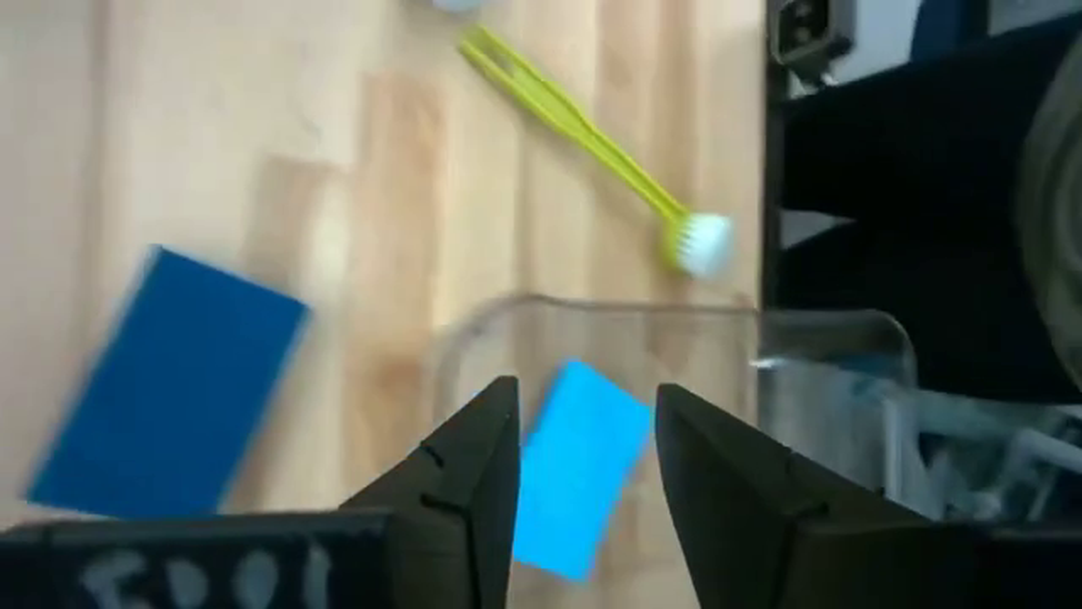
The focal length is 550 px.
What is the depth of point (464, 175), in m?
0.295
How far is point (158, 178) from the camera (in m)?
0.232
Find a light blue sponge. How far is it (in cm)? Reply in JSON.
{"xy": [577, 471], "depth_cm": 29.7}
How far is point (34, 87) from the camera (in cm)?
21.5
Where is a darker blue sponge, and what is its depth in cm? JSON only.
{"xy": [169, 393], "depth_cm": 22.3}
